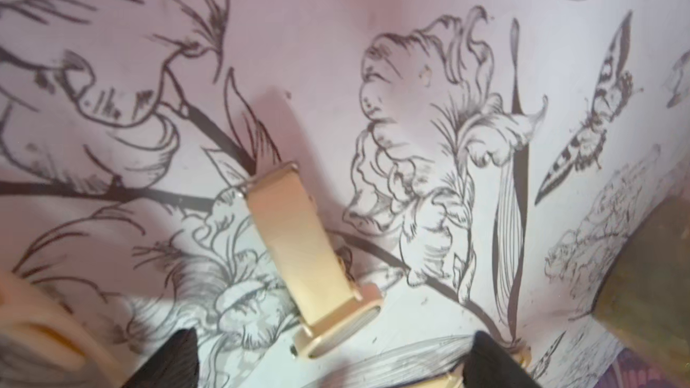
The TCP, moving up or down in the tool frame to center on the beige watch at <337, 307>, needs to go 0.002 metres up.
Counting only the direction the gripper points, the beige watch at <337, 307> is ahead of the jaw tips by 0.012 metres.
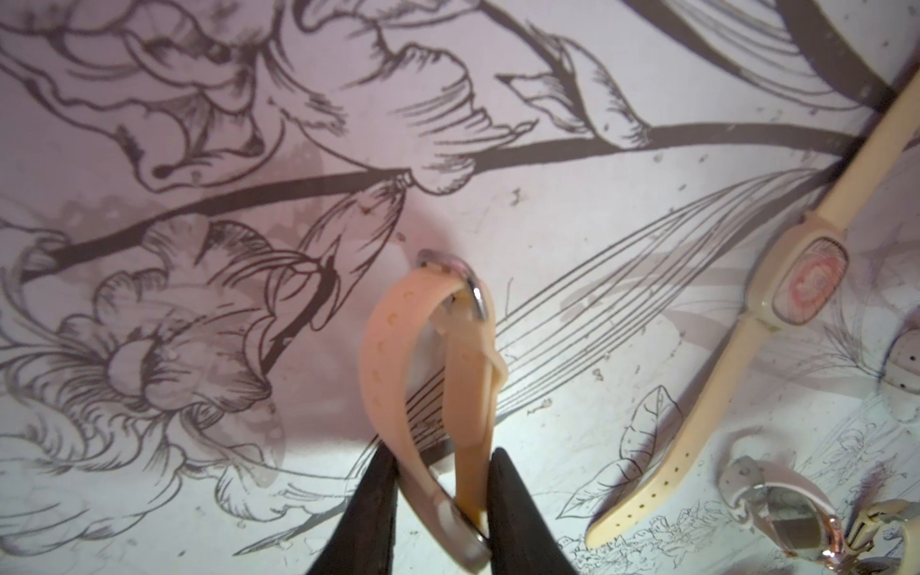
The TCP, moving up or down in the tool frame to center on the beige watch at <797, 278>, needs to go 0.039 metres up.
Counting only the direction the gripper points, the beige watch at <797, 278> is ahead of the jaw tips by 0.036 metres.
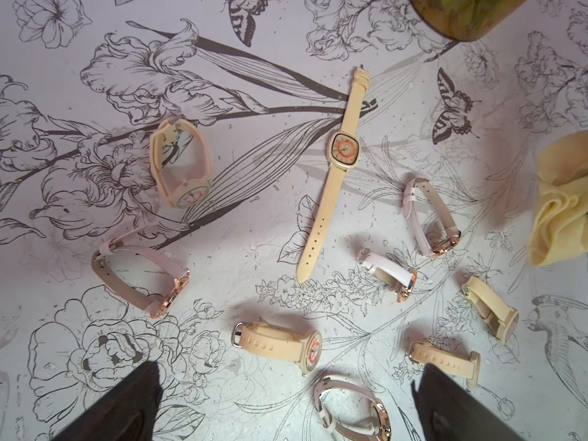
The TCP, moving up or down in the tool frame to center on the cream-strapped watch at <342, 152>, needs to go 0.034 metres up.
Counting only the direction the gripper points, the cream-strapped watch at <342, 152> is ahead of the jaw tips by 0.205 metres.
